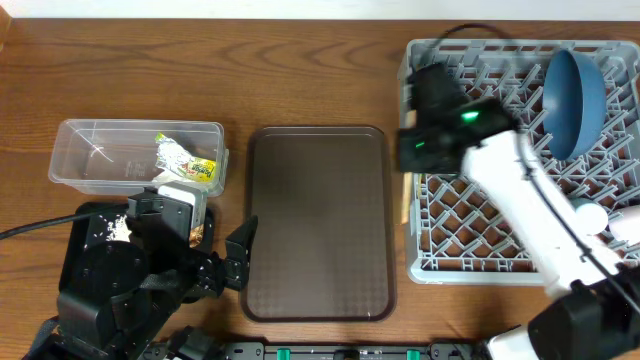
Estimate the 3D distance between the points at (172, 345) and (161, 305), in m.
0.28
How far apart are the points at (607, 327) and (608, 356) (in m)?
0.03
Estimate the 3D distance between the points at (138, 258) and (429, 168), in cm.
46.0
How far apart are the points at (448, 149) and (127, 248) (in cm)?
36.2
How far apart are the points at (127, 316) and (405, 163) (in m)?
0.45
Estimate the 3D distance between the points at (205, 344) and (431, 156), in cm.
44.0
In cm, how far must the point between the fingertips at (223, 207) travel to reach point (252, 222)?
5.7
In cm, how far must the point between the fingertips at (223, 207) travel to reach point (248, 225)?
6.2
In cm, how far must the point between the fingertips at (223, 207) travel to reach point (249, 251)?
7.0
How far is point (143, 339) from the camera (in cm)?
41.8
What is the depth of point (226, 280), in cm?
51.1
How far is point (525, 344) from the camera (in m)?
0.57
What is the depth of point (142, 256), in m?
0.38
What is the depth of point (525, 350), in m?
0.57
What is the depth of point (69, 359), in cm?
38.2
